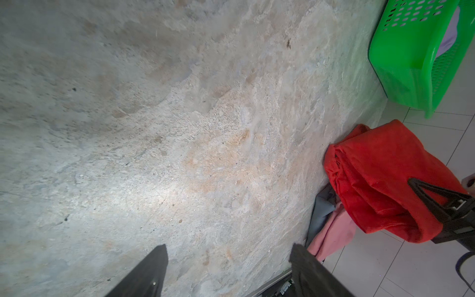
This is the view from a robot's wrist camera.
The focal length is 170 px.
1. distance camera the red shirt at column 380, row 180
~12.7 inches
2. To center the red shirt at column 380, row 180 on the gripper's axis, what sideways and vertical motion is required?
right: 11.5 inches / down: 3.7 inches
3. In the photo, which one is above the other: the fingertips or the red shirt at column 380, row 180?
the red shirt at column 380, row 180
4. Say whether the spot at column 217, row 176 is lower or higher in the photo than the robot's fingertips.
higher
